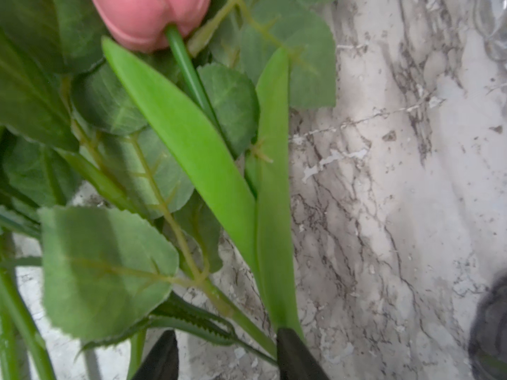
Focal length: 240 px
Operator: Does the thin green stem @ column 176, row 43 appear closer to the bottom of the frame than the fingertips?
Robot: No.
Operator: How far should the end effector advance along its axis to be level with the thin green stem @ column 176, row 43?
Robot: 3.4 centimetres forward.
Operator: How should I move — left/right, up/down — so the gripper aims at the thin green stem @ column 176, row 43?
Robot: Needs 1.7 centimetres left and 9.9 centimetres up to point at the thin green stem @ column 176, row 43.
